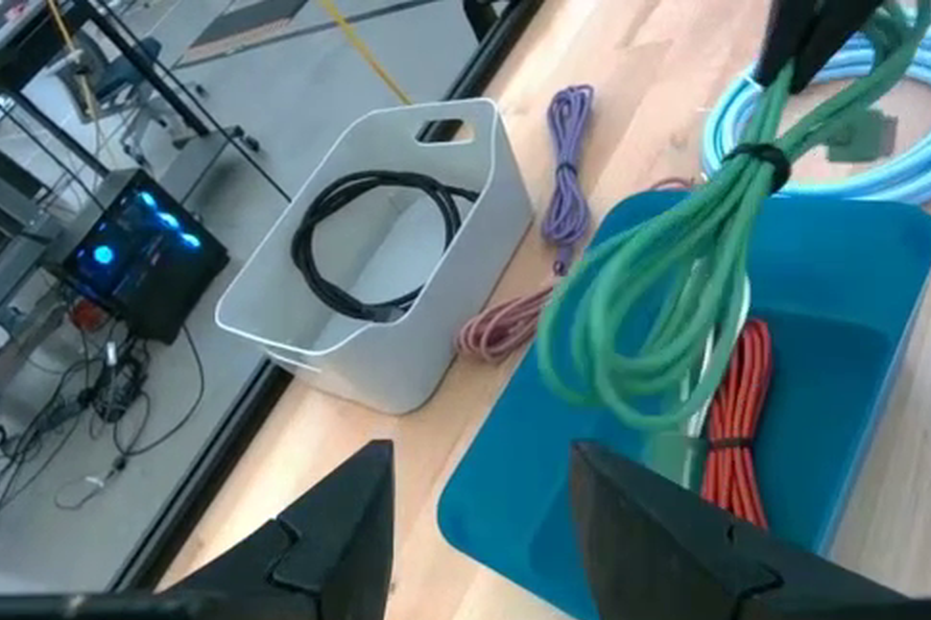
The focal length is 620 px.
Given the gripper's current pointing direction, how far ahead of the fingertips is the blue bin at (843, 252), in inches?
Still 5.9 in.
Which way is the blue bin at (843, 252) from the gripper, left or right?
That's right.
